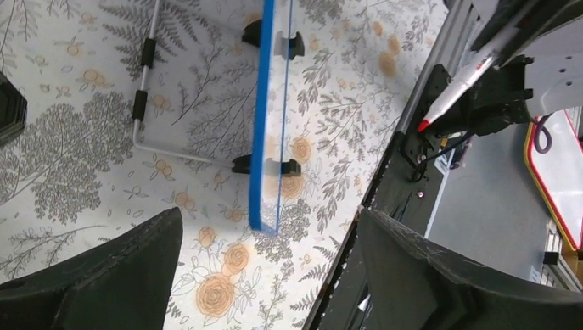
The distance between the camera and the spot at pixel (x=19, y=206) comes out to 26.3 cm.
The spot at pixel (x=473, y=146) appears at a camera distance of 66.8 cm.
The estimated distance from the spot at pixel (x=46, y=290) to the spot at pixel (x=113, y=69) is 29.9 cm.
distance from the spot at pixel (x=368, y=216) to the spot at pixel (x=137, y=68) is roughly 28.1 cm
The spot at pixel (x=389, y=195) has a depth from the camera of 51.5 cm.
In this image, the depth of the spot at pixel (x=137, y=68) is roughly 33.0 cm.
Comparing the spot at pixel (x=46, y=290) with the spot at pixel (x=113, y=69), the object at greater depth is the spot at pixel (x=113, y=69).
